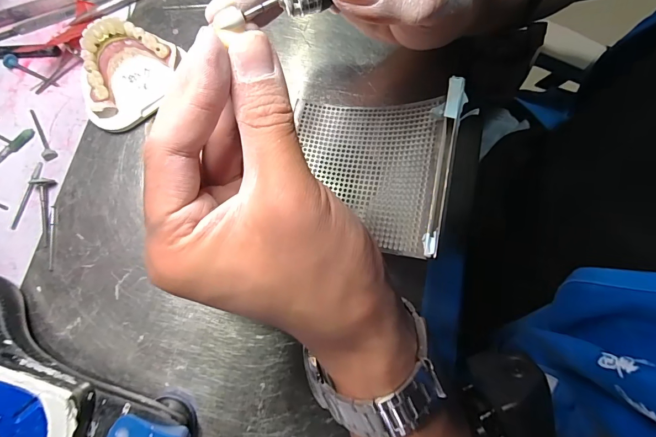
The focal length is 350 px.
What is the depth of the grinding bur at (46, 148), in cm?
25.9
